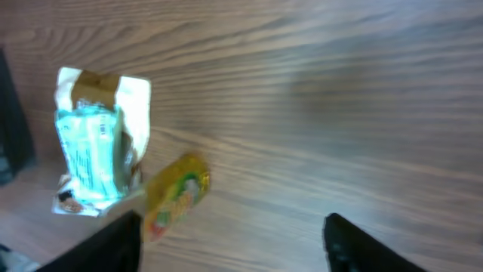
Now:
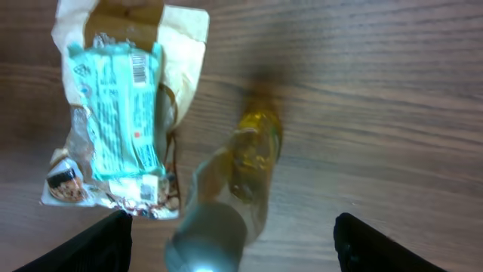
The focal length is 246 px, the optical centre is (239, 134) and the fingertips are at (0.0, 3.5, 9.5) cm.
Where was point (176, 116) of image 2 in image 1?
[135, 156]
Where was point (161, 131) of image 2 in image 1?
[122, 169]
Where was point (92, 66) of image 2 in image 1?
[71, 125]
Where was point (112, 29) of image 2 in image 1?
[88, 94]
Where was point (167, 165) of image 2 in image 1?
[131, 191]
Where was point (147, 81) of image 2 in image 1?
[108, 135]
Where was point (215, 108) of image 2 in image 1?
[162, 150]
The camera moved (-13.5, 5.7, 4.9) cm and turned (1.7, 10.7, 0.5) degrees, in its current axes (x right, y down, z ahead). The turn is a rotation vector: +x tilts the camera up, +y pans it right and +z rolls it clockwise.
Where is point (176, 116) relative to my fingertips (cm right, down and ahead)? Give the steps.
In image 1: (135, 156)
Lens distortion: small
Without the rotation = (135, 156) rotated by (-1.7, -10.7, -0.5) degrees = (75, 167)
Shift in x = 75 - 176 = -101 px
Pixels from centre = 75 - 239 = -164 px
Depth = (focal length * move right - pixels from centre * move ahead) / shift = (246 * (-13.5) - (-164) * 4.9) / (-101) = (-3321 - (-803.6)) / (-101) = -2517.4 / (-101) = 24.9 cm
Right of the camera = (x - centre x) * depth / focal length = (176 - 239) * 24.9 / 246 = -6.4 cm
Down from the camera = (y - centre y) * depth / focal length = (116 - 134) * 24.9 / 246 = -1.8 cm
From the fingertips = (right, down, depth) - fingertips = (-6.4, -1.8, 24.9) - (0.0, 3.5, 9.5) = (-6.4, -5.3, 15.4) cm
Between the fingers? no
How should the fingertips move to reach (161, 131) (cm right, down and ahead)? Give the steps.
In image 1: (122, 169)
Lens distortion: small
Without the rotation = (122, 169) rotated by (-1.7, -10.7, -0.5) degrees = (59, 182)
Shift in x = 59 - 161 = -102 px
Pixels from centre = 59 - 239 = -180 px
Depth = (focal length * move right - pixels from centre * move ahead) / shift = (246 * (-13.5) - (-180) * 4.9) / (-102) = (-3321 - (-882)) / (-102) = -2439 / (-102) = 23.9 cm
Right of the camera = (x - centre x) * depth / focal length = (161 - 239) * 23.9 / 246 = -7.6 cm
Down from the camera = (y - centre y) * depth / focal length = (131 - 134) * 23.9 / 246 = -0.3 cm
From the fingertips = (right, down, depth) - fingertips = (-7.6, -0.3, 23.9) - (0.0, 3.5, 9.5) = (-7.6, -3.8, 14.4) cm
Between the fingers? no
